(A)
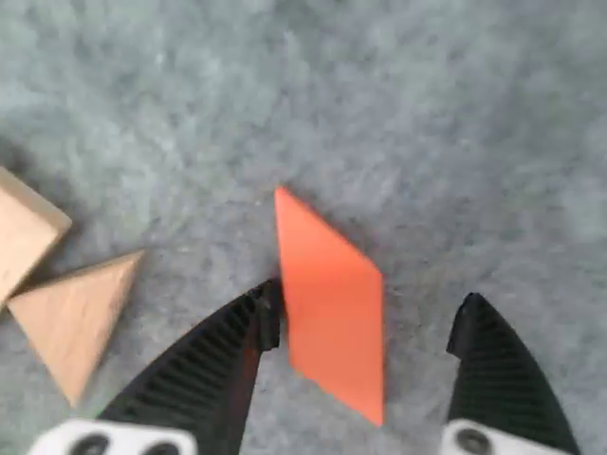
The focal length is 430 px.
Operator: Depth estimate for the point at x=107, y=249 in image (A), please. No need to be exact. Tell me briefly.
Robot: Close to 113 mm.
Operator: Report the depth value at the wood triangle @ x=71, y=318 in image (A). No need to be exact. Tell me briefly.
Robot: 107 mm or so.
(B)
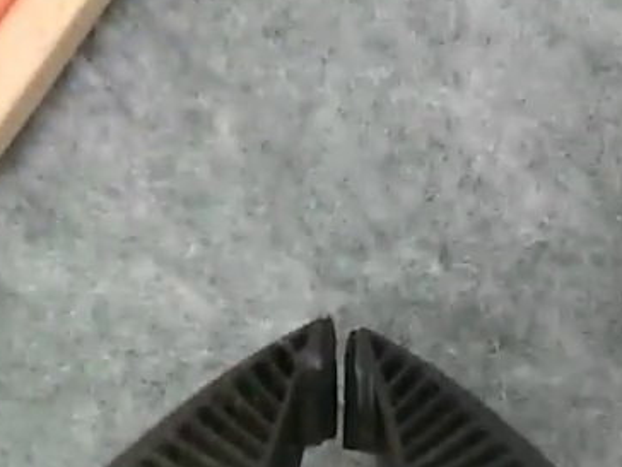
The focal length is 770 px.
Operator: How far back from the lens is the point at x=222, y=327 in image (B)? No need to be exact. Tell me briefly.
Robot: Roughly 138 mm.
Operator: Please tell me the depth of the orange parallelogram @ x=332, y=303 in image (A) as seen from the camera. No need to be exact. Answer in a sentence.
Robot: That's 116 mm.
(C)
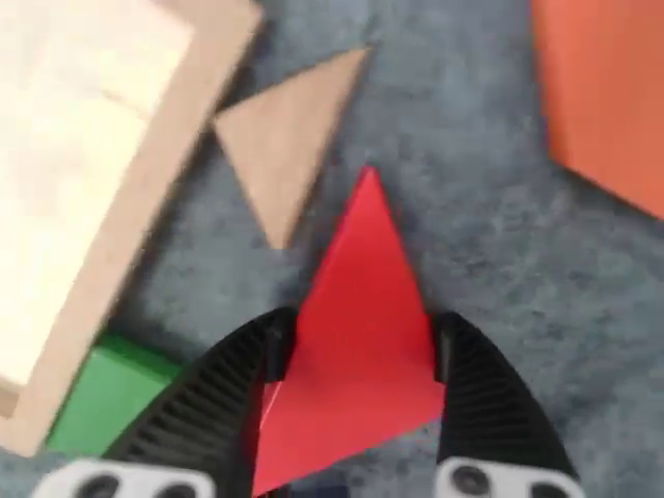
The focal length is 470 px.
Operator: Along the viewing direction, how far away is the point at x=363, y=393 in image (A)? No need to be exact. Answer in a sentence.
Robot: The point at x=363, y=393 in image (A) sits about 125 mm away.
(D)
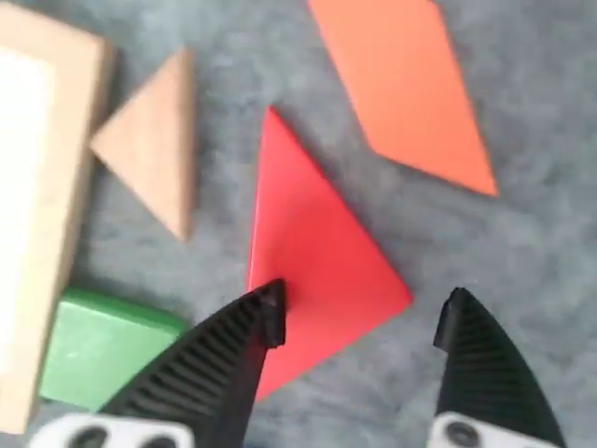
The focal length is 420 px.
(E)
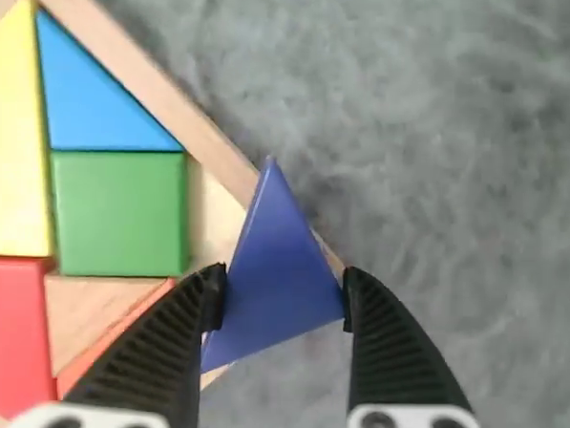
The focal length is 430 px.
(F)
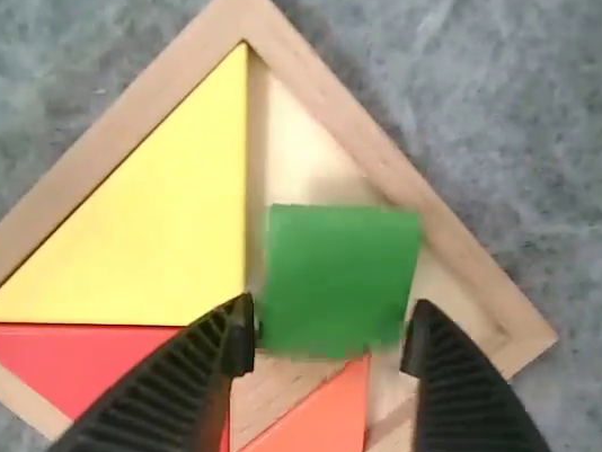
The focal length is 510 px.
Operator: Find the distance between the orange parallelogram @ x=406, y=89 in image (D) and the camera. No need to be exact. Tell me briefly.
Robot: Close to 100 mm.
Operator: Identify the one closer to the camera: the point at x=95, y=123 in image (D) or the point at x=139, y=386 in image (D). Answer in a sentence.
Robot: The point at x=139, y=386 in image (D) is the nearer one.
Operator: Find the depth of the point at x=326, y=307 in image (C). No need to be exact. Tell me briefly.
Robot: Approximately 109 mm.
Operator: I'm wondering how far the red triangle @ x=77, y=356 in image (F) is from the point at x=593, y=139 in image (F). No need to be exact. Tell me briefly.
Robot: 148 mm or so.
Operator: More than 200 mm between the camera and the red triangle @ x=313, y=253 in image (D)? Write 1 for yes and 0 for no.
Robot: 0
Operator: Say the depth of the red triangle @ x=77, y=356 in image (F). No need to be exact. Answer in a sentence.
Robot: That's 137 mm.
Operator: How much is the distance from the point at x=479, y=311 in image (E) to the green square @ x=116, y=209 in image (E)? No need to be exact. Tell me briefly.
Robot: Around 124 mm, point to point.
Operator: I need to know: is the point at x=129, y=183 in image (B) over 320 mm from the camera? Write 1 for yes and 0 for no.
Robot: 0
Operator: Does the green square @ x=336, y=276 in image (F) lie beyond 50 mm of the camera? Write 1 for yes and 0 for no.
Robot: 1
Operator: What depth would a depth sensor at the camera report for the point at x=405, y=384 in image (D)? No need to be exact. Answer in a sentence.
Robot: That's 137 mm.
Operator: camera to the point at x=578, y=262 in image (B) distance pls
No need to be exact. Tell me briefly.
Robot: 143 mm.
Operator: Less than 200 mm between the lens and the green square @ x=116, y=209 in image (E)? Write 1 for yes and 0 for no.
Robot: 1
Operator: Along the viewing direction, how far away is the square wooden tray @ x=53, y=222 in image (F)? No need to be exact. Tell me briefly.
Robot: Around 130 mm.
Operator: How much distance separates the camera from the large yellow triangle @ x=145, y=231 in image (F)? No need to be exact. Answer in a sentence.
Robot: The large yellow triangle @ x=145, y=231 in image (F) sits about 130 mm away.
